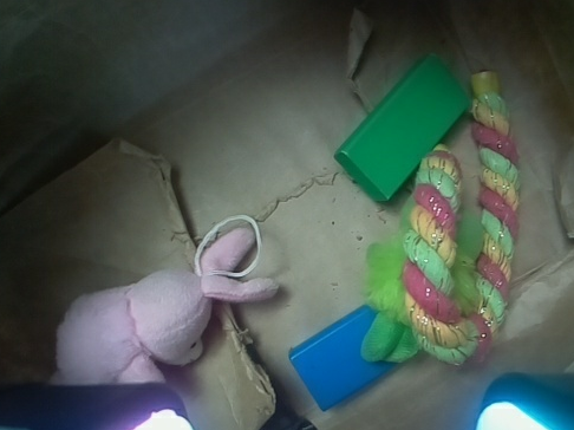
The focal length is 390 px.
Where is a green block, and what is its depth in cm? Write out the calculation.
Location: (416, 113)
Endpoints: (357, 181), (451, 76)
Apparent span = √((451 − 357)² + (181 − 76)²) = 141 px
Actual span ≈ 6.4 cm
Distance = focal length × actual span / apparent span = 390 × 6.4 / 141 = 17.7 cm
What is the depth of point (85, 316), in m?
0.15
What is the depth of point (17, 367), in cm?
17.3
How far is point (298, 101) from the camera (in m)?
0.19
